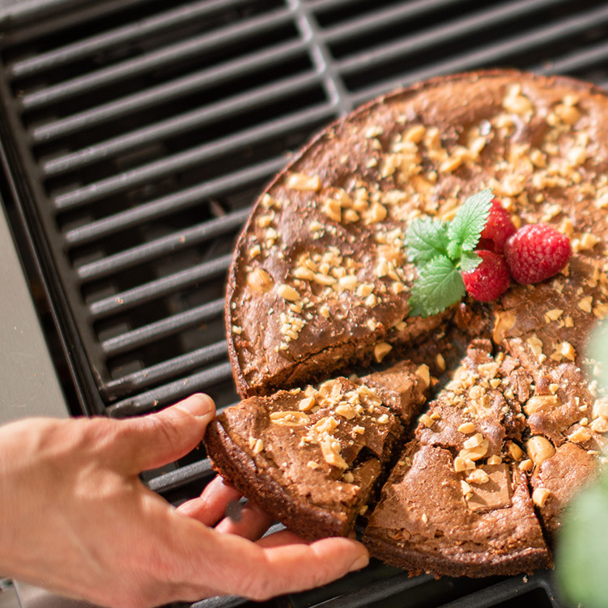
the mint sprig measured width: 3.6 cm
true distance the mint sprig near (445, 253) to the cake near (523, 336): 5.2 cm
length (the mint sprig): 6.7 cm
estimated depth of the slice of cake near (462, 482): 54.5 cm
